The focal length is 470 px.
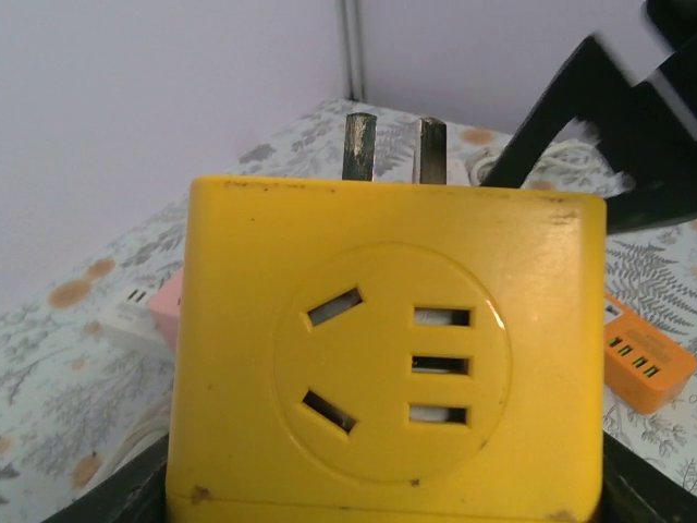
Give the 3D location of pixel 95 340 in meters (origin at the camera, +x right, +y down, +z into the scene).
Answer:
(-0.233, 0.073, 0.443)

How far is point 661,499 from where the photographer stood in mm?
55

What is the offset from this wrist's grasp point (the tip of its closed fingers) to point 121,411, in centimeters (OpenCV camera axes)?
(-18.7, 8.5, 28.8)

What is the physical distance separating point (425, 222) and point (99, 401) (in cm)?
41.2

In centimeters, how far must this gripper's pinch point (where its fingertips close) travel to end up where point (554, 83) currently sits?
11.3

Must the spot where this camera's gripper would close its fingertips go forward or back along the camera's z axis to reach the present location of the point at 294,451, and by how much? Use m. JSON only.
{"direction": "back", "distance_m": 0.035}

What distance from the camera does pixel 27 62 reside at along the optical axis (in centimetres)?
42.2

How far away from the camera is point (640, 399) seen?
0.326 m

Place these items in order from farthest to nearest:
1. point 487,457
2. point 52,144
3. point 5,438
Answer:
1. point 52,144
2. point 5,438
3. point 487,457

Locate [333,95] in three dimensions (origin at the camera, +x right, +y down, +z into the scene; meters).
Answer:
(-0.024, -0.281, 0.797)

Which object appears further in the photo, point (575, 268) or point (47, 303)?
point (47, 303)

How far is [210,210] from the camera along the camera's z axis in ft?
0.208

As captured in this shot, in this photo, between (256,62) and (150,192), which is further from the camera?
(256,62)

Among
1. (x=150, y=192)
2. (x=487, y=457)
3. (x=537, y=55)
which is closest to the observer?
(x=487, y=457)

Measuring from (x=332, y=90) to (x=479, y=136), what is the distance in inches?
10.84

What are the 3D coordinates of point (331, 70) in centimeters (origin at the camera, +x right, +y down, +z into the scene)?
(-2.7, -31.1, 76.7)

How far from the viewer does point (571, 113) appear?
13.7 centimetres

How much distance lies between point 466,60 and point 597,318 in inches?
27.49

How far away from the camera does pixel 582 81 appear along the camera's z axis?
138 millimetres

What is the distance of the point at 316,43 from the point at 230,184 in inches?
28.64

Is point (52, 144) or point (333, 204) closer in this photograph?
point (333, 204)

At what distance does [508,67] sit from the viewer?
0.644m

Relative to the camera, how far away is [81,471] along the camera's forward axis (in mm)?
350

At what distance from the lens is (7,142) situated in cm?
43.2

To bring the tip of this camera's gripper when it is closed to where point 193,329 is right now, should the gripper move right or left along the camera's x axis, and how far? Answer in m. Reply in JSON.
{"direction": "left", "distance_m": 0.026}

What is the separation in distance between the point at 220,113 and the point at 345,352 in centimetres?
61.6

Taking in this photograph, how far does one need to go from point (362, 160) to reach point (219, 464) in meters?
0.052
